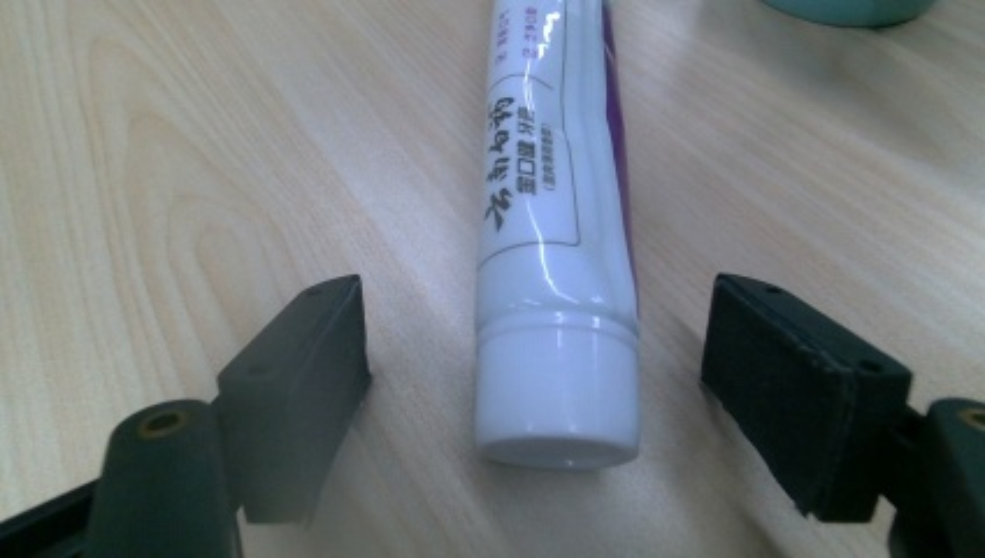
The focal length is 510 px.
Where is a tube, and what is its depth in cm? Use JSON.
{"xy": [556, 296], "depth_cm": 8.3}
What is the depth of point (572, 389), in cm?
7.7
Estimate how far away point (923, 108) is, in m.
0.14
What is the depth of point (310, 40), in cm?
16.0
